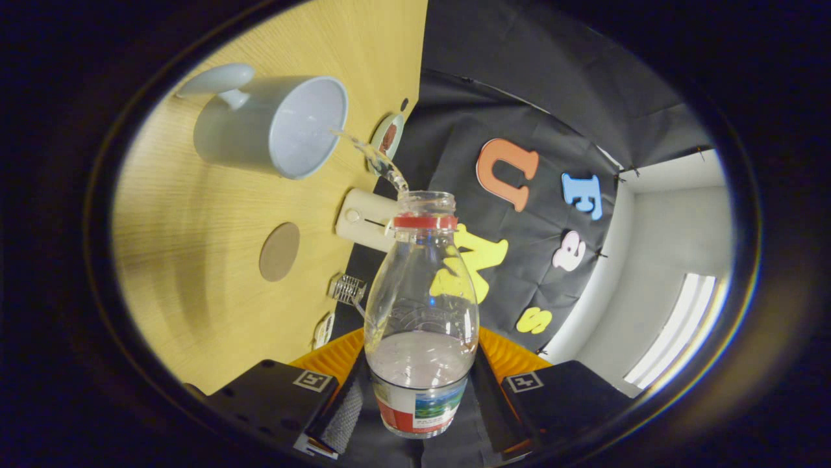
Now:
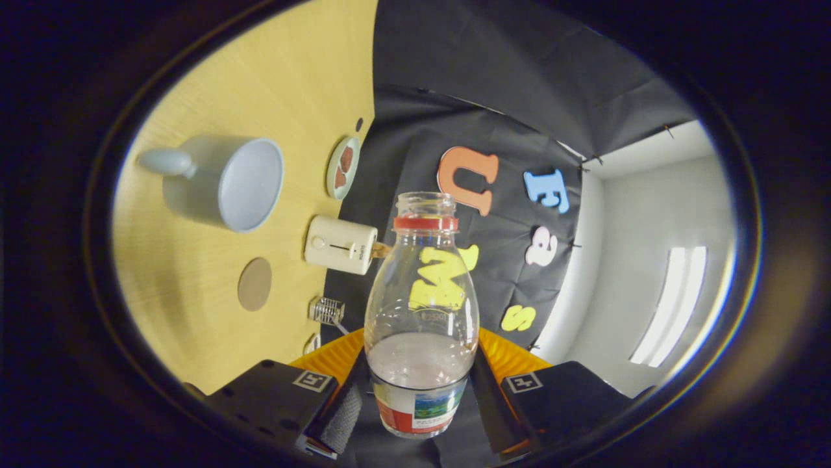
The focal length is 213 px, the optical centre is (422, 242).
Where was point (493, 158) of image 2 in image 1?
[534, 155]
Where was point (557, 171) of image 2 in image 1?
[594, 177]
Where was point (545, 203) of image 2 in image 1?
[579, 207]
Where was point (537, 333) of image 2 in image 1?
[548, 338]
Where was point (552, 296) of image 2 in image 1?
[571, 303]
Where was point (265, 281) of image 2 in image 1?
[291, 250]
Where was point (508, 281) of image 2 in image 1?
[531, 281]
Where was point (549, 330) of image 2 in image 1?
[561, 336]
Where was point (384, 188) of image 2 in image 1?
[422, 171]
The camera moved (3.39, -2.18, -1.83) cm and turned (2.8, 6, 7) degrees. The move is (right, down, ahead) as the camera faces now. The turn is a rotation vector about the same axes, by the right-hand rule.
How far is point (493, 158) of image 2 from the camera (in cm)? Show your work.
Same point in image 1: (534, 155)
Lens distortion: too large to triangulate
Depth: about 91.2 cm
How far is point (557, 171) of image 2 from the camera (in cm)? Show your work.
Same point in image 1: (594, 177)
Lens distortion: too large to triangulate
Depth: about 103.9 cm
